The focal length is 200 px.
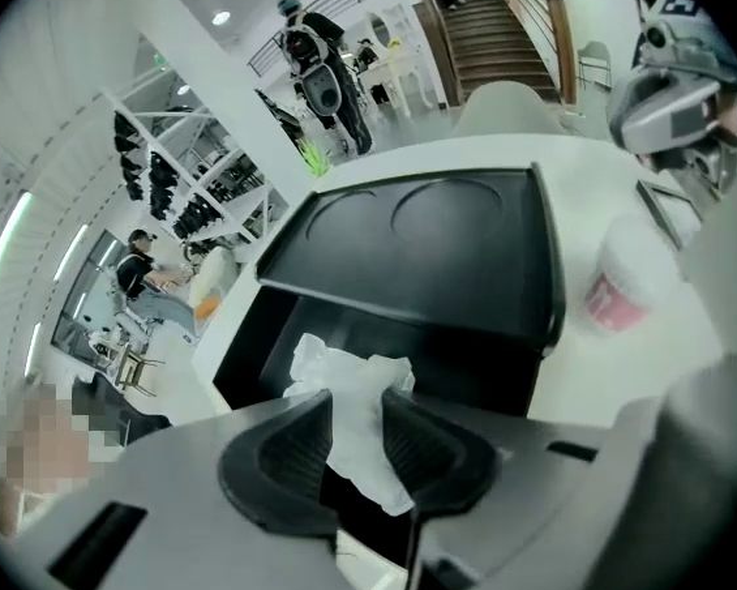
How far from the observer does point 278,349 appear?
0.213 metres

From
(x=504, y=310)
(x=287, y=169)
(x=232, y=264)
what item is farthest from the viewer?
(x=232, y=264)

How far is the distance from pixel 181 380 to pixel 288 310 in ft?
8.806

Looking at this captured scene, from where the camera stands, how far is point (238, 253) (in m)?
2.139

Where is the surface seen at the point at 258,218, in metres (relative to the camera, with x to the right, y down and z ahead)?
(-1.240, -0.877, 1.969)

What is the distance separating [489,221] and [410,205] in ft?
0.212

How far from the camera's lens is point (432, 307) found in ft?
0.328

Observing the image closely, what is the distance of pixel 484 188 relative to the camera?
12.7 centimetres

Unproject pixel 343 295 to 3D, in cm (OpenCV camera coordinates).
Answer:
(-1.6, 0.0, 12.9)

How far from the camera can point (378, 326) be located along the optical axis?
17.4cm

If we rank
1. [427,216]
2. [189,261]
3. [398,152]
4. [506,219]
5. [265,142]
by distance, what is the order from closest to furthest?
[506,219]
[427,216]
[398,152]
[265,142]
[189,261]

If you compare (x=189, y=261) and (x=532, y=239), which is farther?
(x=189, y=261)

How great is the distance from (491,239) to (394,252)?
2.39 inches

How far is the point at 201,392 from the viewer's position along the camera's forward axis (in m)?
1.393

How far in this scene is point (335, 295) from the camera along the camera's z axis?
13.2cm

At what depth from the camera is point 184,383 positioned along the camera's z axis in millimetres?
1582

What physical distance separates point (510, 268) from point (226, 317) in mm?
415

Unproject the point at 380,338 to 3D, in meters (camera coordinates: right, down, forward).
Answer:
(0.010, 0.038, 0.167)

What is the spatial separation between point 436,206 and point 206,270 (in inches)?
105.40

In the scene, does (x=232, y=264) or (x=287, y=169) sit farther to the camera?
(x=232, y=264)

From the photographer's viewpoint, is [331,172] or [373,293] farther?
[331,172]

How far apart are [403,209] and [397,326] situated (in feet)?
0.321

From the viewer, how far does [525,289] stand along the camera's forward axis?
0.082 metres
